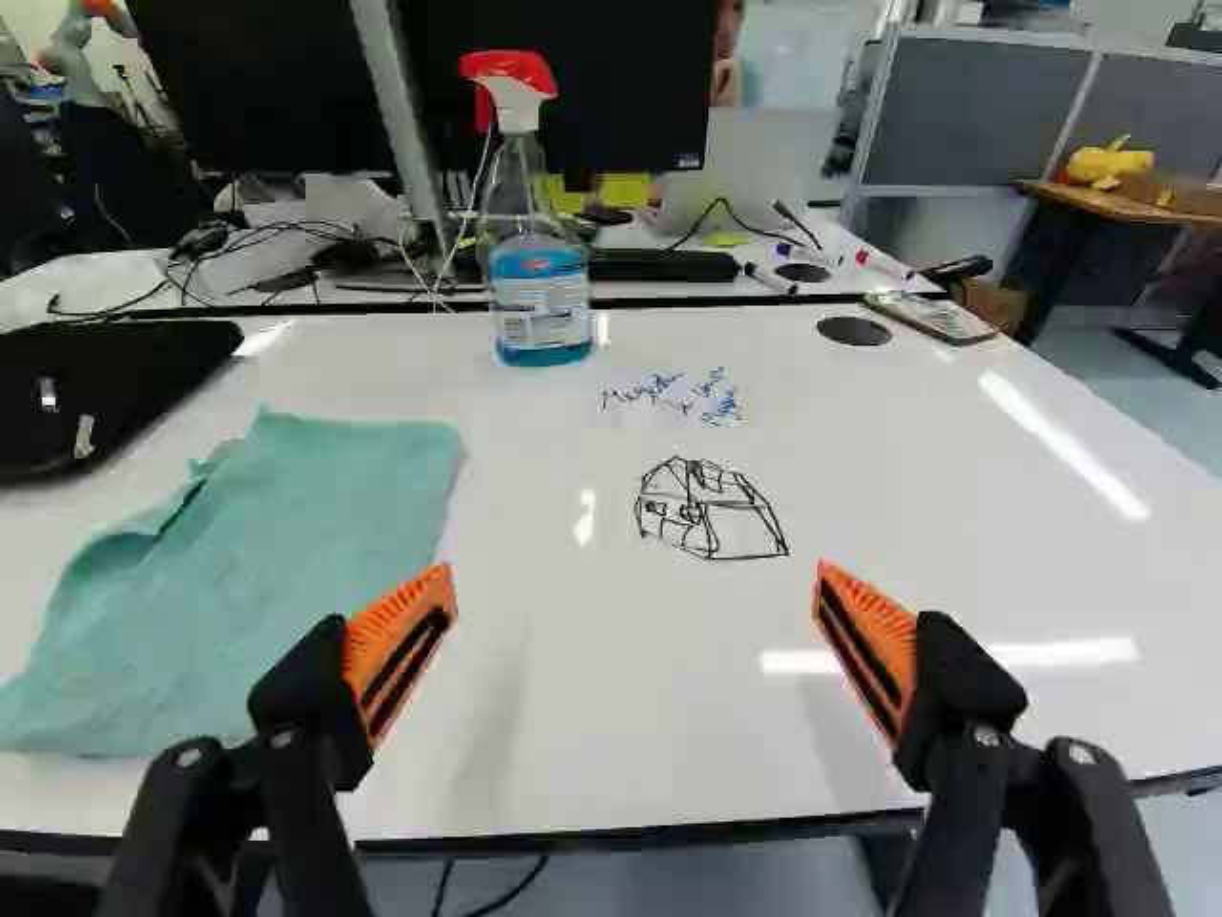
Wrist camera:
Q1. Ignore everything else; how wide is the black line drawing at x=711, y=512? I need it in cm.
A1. 11.3

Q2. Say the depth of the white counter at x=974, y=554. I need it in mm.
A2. 307

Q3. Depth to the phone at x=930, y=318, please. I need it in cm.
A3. 59.5

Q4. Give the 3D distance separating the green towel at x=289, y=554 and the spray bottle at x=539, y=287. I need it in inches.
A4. 12.7

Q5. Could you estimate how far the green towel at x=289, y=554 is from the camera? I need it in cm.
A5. 28.0

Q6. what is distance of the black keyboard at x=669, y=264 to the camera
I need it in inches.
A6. 27.9

